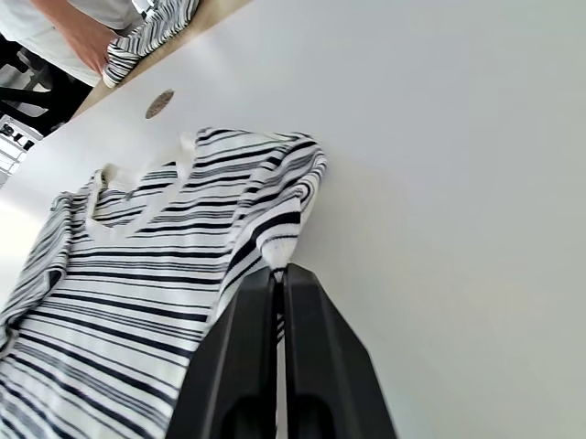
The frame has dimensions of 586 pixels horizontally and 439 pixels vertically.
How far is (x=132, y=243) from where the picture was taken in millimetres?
202

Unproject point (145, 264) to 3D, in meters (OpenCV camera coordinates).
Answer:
(-0.095, 0.016, 0.182)

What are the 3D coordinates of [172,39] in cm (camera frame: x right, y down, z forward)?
(-19.6, -33.4, 46.1)

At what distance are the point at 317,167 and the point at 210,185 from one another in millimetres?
80

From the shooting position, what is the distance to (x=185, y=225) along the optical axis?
181mm

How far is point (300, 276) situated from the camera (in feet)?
0.283

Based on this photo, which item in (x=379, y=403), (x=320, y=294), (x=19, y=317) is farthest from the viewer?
(x=19, y=317)

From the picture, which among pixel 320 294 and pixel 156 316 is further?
pixel 156 316

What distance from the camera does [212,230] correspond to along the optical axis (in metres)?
0.167

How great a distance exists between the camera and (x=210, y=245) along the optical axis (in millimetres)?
162

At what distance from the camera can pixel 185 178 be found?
0.208 meters

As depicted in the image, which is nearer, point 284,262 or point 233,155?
point 284,262

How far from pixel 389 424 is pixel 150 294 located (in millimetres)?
154

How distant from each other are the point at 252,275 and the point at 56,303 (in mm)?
218

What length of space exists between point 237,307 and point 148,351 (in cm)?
10.6

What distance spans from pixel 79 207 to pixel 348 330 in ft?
1.073

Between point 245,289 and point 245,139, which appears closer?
point 245,289

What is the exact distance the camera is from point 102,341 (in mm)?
169

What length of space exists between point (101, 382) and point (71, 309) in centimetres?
7.7

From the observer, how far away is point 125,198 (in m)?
0.248

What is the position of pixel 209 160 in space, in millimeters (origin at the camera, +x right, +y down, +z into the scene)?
(-59, -58, 202)

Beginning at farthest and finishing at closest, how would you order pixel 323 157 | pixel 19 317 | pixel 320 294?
1. pixel 19 317
2. pixel 323 157
3. pixel 320 294

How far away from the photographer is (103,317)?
0.587 feet
